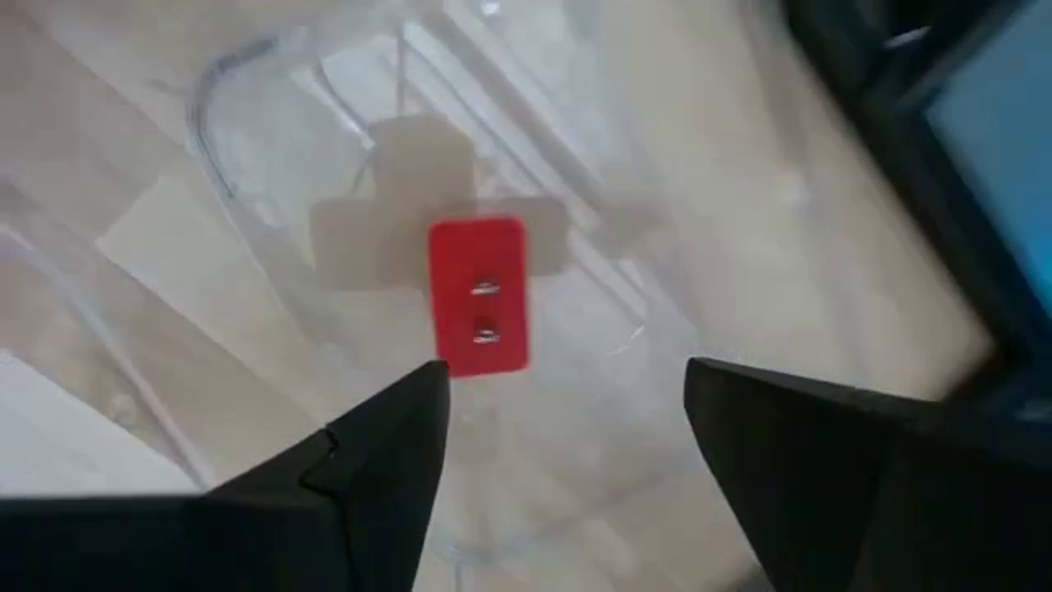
Prompt: What's the actual width across the red block near <479, 296> in cm? Roughly is fine.
Response: 3

Prompt: Whats the length of the red block near <479, 296>
(in cm) Roughly is fine.
Response: 5

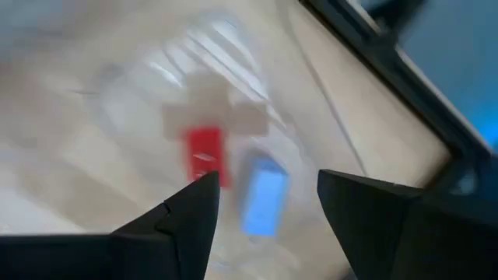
Prompt: What's the actual width across the lavender block near <263, 193> in cm? Roughly is fine.
Response: 3

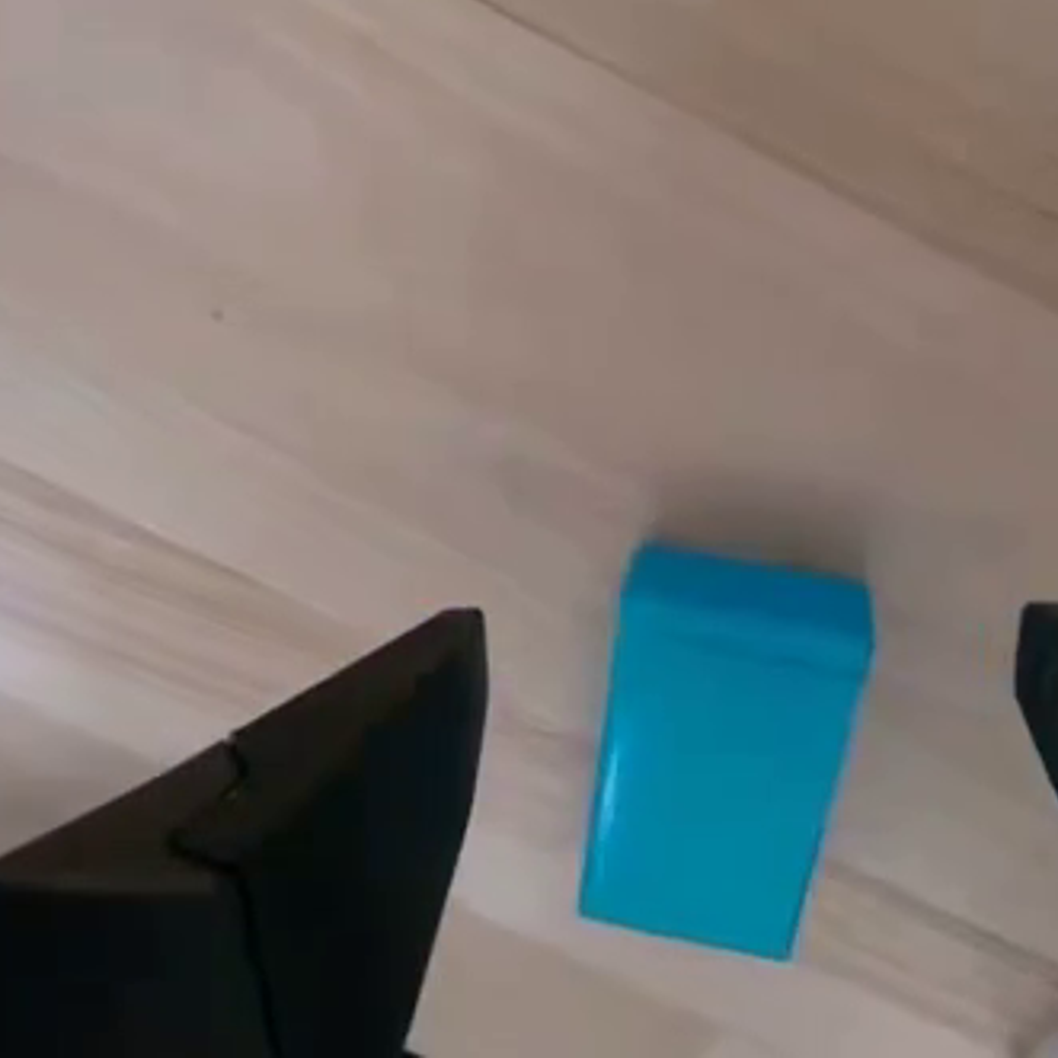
Prompt: What's the actual width across the teal block near <723, 746> in cm? Roughly is fine.
Response: 3

